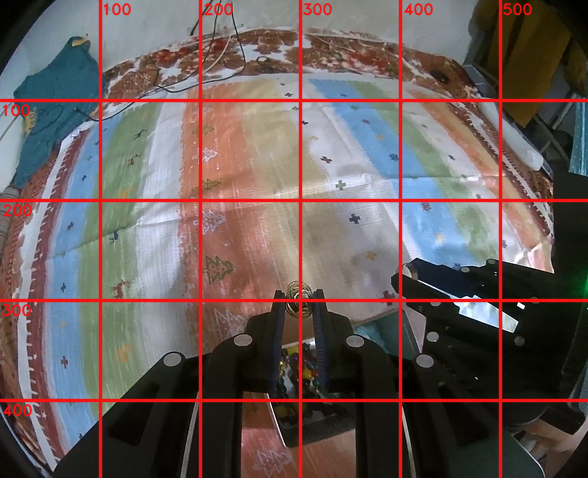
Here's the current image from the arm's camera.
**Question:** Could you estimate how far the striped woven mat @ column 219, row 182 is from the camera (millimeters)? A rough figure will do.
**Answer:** 315

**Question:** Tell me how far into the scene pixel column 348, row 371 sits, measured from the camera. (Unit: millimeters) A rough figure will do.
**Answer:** 65

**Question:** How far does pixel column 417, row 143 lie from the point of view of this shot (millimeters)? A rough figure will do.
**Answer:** 419

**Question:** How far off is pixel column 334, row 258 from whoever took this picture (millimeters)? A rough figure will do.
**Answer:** 279

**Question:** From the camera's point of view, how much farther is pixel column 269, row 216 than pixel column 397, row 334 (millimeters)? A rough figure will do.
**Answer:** 108

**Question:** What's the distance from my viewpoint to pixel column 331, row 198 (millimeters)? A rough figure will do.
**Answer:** 317

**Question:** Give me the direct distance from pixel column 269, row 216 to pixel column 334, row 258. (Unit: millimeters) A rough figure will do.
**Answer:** 100

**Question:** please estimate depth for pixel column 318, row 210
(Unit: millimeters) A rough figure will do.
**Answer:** 307

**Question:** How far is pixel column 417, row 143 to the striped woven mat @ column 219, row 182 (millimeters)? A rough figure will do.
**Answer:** 413

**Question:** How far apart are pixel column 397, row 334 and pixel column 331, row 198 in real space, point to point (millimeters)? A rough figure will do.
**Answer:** 200

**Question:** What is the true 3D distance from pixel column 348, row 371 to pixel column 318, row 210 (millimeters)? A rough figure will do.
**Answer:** 256

